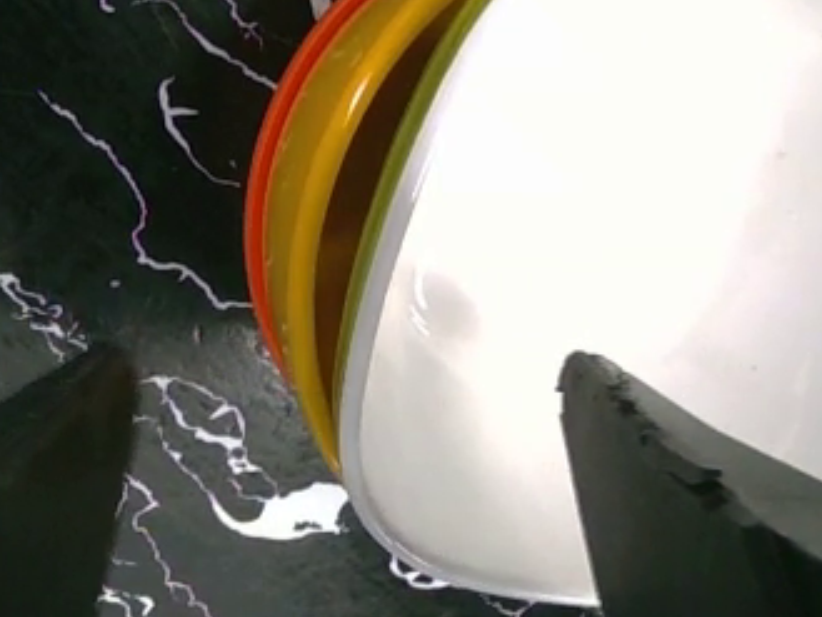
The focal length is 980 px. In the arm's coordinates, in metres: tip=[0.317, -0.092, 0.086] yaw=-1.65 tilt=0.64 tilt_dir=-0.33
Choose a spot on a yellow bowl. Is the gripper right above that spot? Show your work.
Yellow bowl: pixel (388, 43)
Going straight down, the gripper lands at: (353, 367)
Gap right in the image ≈ 0.002 m
Gap up in the image ≈ 0.048 m
Image right, in the arm's axes = (cos(yaw), sin(yaw)) = (cos(-1.65), sin(-1.65)) = (-0.079, -0.997)
Image up, in the arm's axes = (-sin(yaw), cos(yaw)) = (0.997, -0.079)
Move = gap right × image right + gap up × image up = 0.002 × (-0.079, -0.997) + 0.048 × (0.997, -0.079) = (0.048, -0.006) m
Goal = tip + move = (0.317, -0.092) + (0.048, -0.006) = (0.365, -0.098) m
Length of the move = √(0.048² + (-0.006)²) = 0.048 m
Lined up (within 0.02 m)? 0.048 ≥ 0.02, so no
